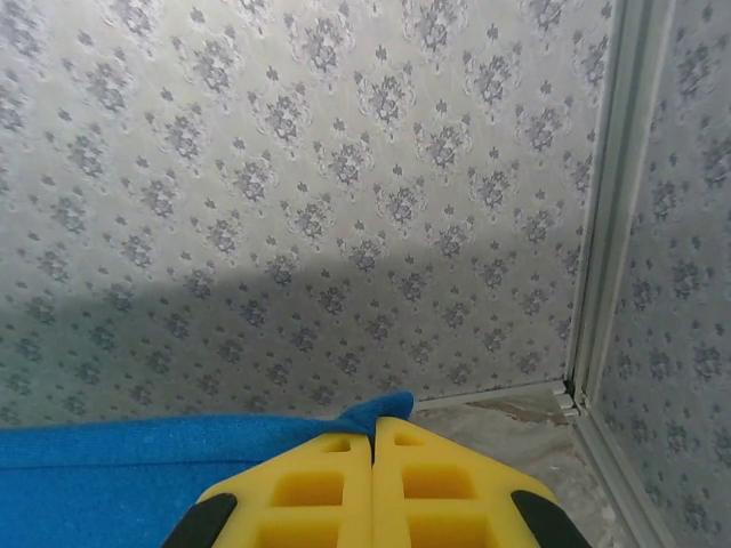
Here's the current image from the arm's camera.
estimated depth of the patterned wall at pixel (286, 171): 0.527 metres
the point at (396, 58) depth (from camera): 0.462 metres
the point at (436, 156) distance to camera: 0.526 metres
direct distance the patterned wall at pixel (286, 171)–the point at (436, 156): 0.179 metres
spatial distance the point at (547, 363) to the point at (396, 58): 0.534 metres
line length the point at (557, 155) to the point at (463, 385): 0.402 metres
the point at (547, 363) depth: 0.735 metres
